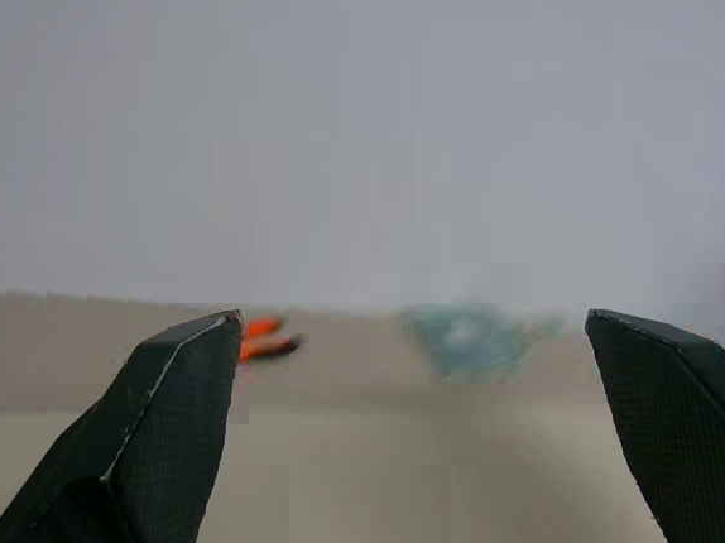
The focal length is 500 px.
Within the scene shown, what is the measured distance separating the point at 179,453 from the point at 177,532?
1.1 cm

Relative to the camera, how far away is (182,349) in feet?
0.242

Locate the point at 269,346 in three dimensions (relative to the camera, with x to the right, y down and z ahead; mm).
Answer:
(-89, 72, 479)

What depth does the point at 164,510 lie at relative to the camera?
6.5 centimetres

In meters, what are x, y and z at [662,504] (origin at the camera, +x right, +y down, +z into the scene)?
(0.046, 0.036, 0.074)

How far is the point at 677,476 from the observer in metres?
0.070

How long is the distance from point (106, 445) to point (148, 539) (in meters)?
0.014

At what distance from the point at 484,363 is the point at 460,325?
8.1cm

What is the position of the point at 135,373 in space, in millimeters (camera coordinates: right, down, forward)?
(-31, 14, 68)

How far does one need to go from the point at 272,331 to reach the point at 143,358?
44.0 centimetres

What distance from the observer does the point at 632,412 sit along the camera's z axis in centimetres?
8.4

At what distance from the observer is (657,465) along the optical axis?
0.248 ft

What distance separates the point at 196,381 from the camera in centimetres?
7.8

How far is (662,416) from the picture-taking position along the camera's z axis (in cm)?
7.4

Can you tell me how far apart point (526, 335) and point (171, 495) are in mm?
549

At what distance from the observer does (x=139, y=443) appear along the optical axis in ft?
0.198

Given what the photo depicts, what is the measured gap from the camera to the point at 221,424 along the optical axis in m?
0.089
